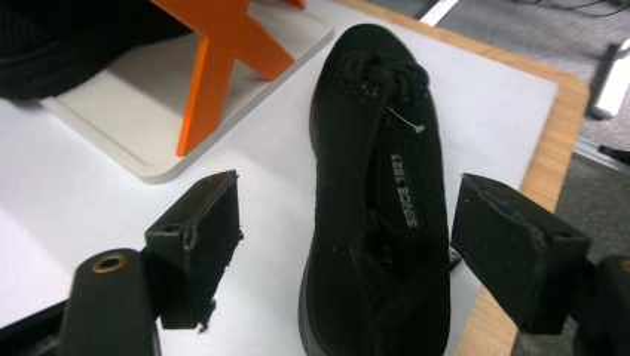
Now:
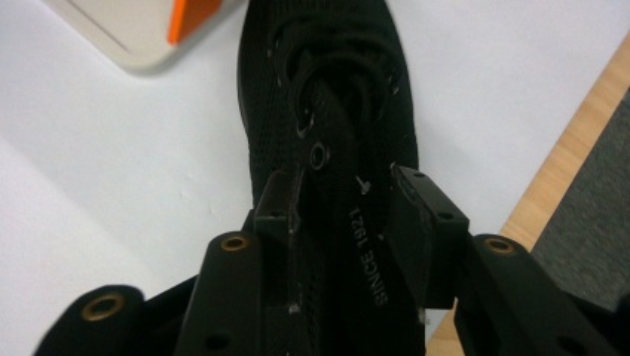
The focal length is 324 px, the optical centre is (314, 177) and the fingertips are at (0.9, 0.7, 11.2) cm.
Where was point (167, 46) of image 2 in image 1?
[177, 159]
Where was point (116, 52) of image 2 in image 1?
[134, 166]
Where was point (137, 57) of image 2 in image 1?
[152, 169]
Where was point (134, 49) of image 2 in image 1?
[150, 163]
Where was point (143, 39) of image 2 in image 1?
[158, 153]
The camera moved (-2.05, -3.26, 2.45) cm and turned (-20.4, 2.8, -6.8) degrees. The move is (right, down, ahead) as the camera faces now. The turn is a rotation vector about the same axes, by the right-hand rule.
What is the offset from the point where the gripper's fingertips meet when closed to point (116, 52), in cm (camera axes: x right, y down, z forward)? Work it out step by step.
In image 1: (134, 166)
Lens distortion: small
Corrected for the turn = (134, 166) rotated by (20.4, -2.8, 6.8) degrees = (104, 16)
Disparity in y = 16 - 52 = -36 px
Pixels from centre = 16 - 177 = -161 px
Depth = (focal length * move down - pixels from centre * move ahead) / disparity = (324 * (-3.26) - (-161) * 2.45) / (-36) = (-1056.24 - (-394.45)) / (-36) = -661.79 / (-36) = 18.4 cm
Right of the camera = (x - centre x) * depth / focal length = (116 - 314) * 18.4 / 324 = -11.2 cm
Down from the camera = (y - centre y) * depth / focal length = (52 - 177) * 18.4 / 324 = -7.1 cm
Offset = (right, down, depth) - fingertips = (-11.2, -7.1, 18.4) - (0.9, 0.7, 11.2) = (-12.1, -7.8, 7.2) cm
Would closing now pinch that exact spot? no
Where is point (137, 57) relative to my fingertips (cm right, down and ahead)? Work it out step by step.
In image 1: (152, 169)
Lens distortion: small
Corrected for the turn = (152, 169) rotated by (20.4, -2.8, 6.8) degrees = (126, 22)
Disparity in y = 22 - 57 = -35 px
Pixels from centre = 22 - 177 = -155 px
Depth = (focal length * move down - pixels from centre * move ahead) / disparity = (324 * (-3.26) - (-155) * 2.45) / (-35) = (-1056.24 - (-379.75)) / (-35) = -676.49 / (-35) = 19.3 cm
Right of the camera ~ -10.6 cm
Down from the camera ~ -7.3 cm
Offset = (right, down, depth) - fingertips = (-10.6, -7.3, 19.3) - (0.9, 0.7, 11.2) = (-11.5, -8.0, 8.1) cm
Would closing now pinch that exact spot? no
